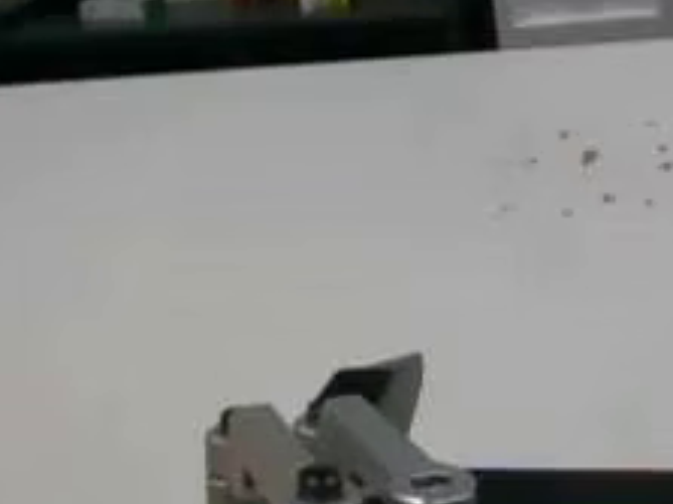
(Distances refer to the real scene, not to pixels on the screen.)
- Q: distance between the point at (321, 200) and the point at (408, 276)? Reply in plain English.
- roughly 0.088 m
- Estimate the distance from the camera to the point at (408, 276). Reply in plain English.
- Maybe 0.436 m.
- distance the point at (496, 312) and the point at (381, 134)
Reply in plain English.
- Straight line: 0.185 m.
- What distance is the point at (321, 200) from the camera at? Reply in plain English.
- The camera is 0.507 m from the point at (321, 200).
- From the camera, how far is the point at (671, 315)? Reply in plain English.
- The camera is 0.371 m from the point at (671, 315).
